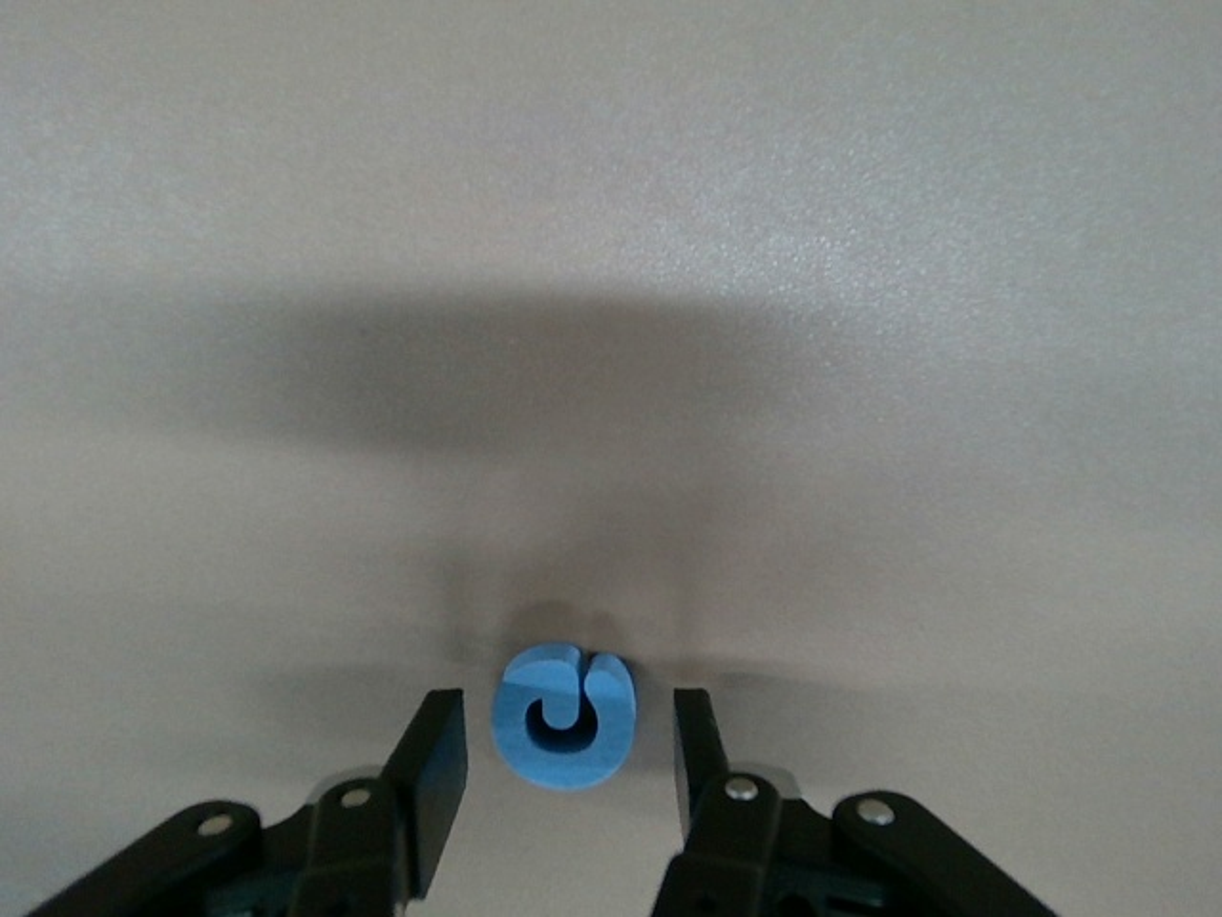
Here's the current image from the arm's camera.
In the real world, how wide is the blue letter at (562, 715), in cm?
My estimate is 3 cm.

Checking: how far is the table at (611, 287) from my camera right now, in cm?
Depth: 15 cm.

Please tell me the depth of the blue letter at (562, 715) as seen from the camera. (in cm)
The blue letter at (562, 715) sits about 16 cm away.

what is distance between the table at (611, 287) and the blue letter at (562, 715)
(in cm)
Best guess: 9 cm.

